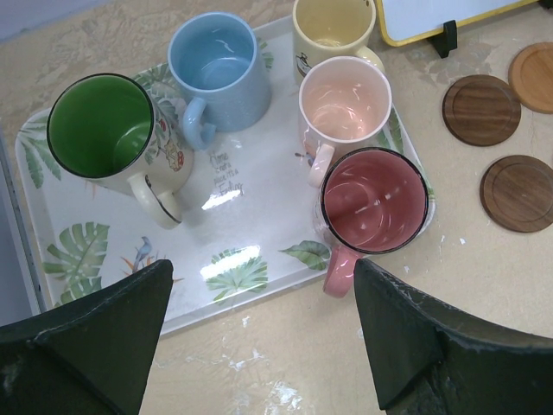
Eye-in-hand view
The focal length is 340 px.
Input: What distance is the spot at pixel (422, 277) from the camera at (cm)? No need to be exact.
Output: Estimated at 38 centimeters.
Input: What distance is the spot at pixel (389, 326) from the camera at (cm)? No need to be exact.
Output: Estimated at 10 centimeters.
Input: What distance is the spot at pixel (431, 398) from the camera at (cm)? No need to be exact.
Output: Estimated at 8 centimeters.
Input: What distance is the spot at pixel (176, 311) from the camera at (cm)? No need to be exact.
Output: Estimated at 38 centimeters.
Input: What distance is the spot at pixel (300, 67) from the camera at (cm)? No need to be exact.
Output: Estimated at 37 centimeters.
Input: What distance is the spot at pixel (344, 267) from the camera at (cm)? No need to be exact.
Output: Estimated at 27 centimeters.
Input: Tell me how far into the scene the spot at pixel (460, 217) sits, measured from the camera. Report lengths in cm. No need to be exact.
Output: I'd say 38 centimeters.
